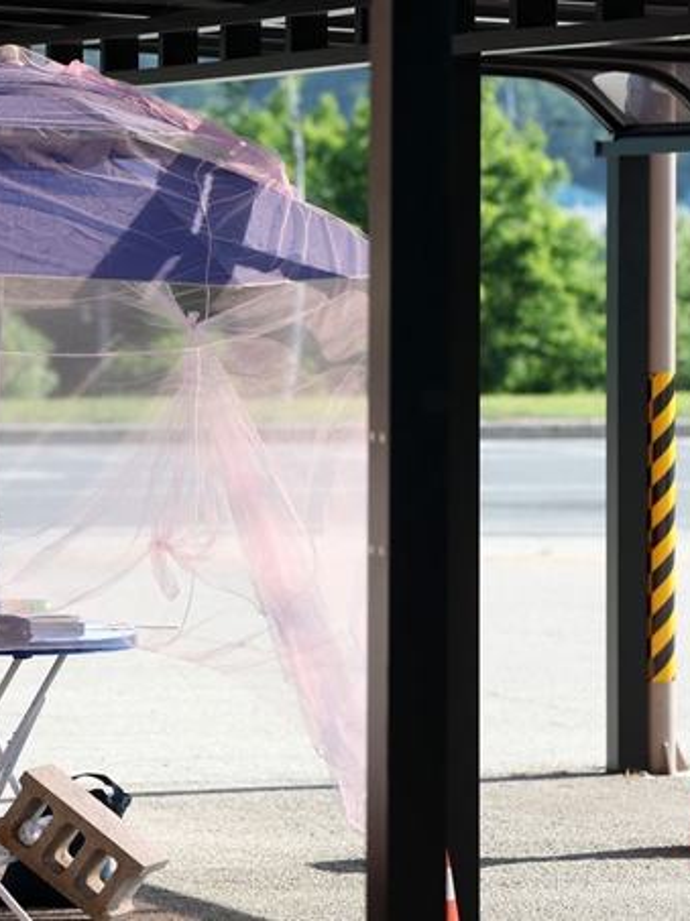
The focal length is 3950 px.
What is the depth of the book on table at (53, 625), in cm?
1084.8
